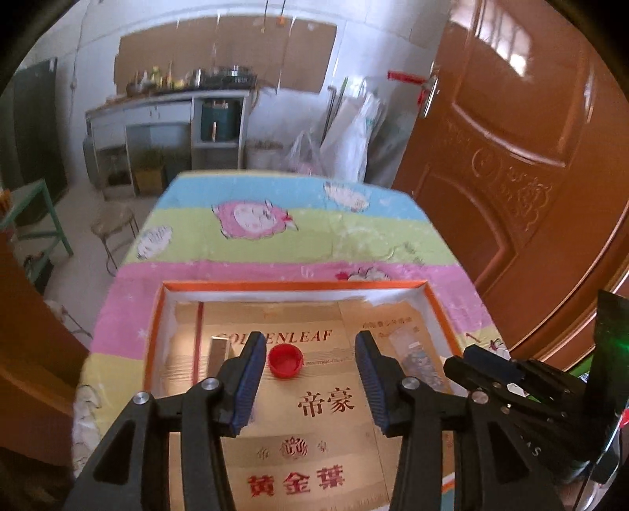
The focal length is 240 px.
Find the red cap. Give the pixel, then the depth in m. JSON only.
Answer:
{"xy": [285, 360], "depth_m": 0.205}

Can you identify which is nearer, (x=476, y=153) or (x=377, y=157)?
(x=476, y=153)

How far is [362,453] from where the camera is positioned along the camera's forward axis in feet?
0.525

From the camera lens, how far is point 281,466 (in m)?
0.144

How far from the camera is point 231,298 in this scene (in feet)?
0.773

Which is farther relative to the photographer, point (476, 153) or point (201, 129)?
point (201, 129)

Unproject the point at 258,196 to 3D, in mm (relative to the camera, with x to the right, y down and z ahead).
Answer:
(-95, -138, 404)

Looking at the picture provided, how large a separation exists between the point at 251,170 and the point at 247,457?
173.2cm

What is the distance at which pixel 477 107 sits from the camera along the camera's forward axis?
47.5 centimetres

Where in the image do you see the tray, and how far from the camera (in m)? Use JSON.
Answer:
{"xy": [155, 334], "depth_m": 0.176}

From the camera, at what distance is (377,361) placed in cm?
9.3

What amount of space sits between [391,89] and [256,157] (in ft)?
4.008

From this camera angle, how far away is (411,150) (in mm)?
851

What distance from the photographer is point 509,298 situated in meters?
0.472

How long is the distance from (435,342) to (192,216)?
381 millimetres

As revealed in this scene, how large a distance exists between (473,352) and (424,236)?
30.5 centimetres

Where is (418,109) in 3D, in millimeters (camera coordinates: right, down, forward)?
(431, -674, 741)

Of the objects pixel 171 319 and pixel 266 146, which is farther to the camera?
pixel 266 146

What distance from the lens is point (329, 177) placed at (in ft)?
4.434
